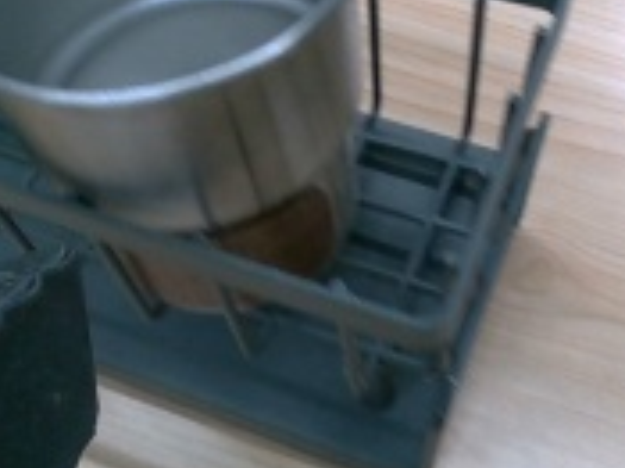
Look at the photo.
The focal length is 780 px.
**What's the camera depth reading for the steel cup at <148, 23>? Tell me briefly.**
0.188m or so.

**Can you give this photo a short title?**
Metal cup in a dark rack

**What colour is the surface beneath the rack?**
It is a light, pale wood colour.

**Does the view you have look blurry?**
Yes, the picture is rather blurry.

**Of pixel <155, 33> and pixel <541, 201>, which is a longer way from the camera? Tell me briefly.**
Pixel <541, 201>, by depth.

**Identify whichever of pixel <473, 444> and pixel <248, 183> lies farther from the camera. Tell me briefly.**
My answer is pixel <473, 444>.

